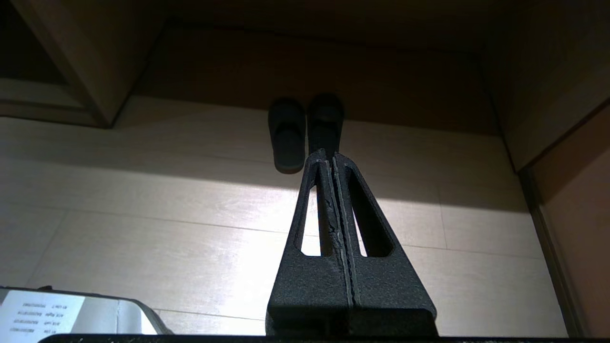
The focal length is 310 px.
Work out how far the slippers @ (289, 136) is from the camera's viewpoint. [inches]
34.0 inches
How far away does the surface at (545, 306) sit from the point where this was shot, in inches?
27.3 inches
Tell me how far into the scene the surface at (245, 296) sits, measured from the camera. [inches]
26.0 inches
What's the straight distance from the surface at (545, 306) over to the slippers @ (289, 136), in inches?
29.2 inches
Tell me how far into the scene the surface at (96, 249) sits, measured from the camera. [inches]
27.1 inches
how far between the surface at (545, 113) and the surface at (96, 249)
[inches]
45.4 inches
